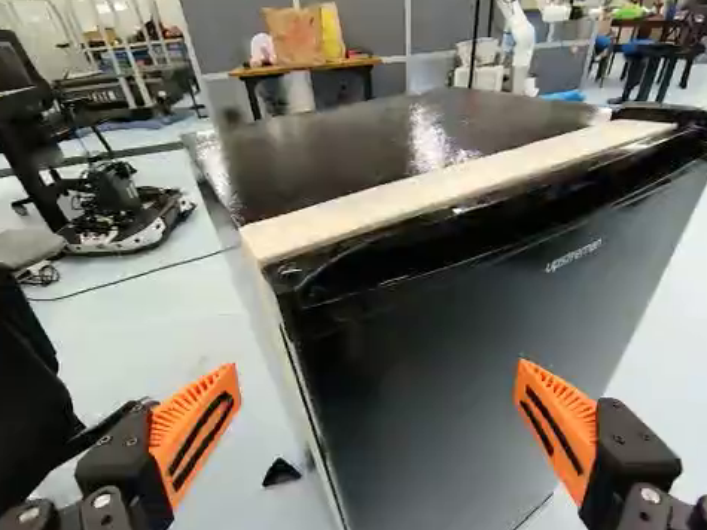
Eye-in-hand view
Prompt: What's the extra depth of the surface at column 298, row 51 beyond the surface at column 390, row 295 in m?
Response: 2.211

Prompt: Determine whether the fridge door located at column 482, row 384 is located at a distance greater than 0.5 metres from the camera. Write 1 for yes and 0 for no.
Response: 0

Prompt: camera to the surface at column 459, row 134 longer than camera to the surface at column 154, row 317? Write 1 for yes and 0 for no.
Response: 0

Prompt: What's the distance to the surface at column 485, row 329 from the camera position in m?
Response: 0.266

